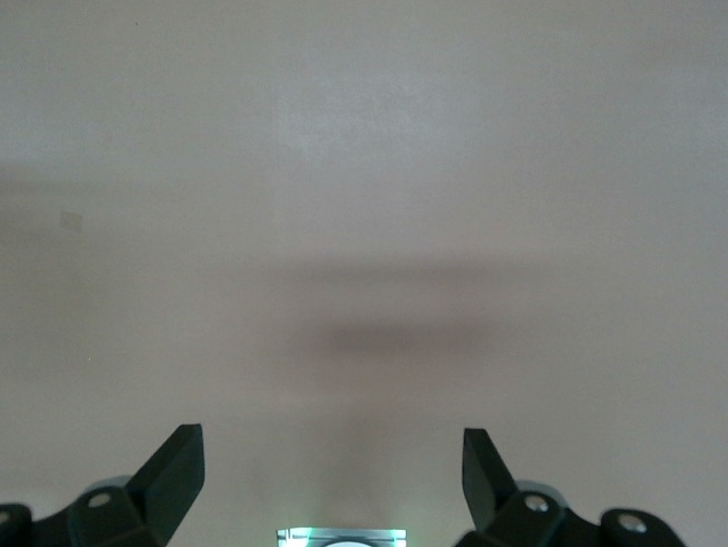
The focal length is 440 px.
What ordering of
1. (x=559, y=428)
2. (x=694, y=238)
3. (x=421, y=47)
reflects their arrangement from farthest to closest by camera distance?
1. (x=559, y=428)
2. (x=694, y=238)
3. (x=421, y=47)

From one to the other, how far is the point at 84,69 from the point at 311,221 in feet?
1.092

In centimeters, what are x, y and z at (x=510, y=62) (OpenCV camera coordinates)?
(17.5, -25.2, 52.5)

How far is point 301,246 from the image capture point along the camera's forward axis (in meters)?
0.579

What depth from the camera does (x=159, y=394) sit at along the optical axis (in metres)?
0.630

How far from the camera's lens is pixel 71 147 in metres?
0.560

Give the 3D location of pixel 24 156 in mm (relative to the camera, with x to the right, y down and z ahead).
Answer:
(-435, -150, 564)

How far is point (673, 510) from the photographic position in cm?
64.7

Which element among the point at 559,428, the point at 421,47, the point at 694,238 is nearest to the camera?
the point at 421,47

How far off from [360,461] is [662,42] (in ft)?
2.182

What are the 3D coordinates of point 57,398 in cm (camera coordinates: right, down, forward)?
(-44.4, 18.1, 63.5)

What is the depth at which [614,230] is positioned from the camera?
0.564 meters

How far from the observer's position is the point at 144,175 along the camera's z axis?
56.5 centimetres

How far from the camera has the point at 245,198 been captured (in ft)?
1.863

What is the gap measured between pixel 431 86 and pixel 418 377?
378 millimetres

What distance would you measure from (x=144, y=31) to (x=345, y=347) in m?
0.465

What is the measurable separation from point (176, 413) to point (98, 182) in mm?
334

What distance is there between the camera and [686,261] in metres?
0.569

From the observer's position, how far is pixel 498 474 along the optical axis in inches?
4.63

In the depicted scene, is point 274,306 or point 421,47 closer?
point 421,47

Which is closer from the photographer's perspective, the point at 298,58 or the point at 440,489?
the point at 298,58

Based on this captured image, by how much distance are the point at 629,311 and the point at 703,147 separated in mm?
222

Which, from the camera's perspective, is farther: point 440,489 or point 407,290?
point 440,489
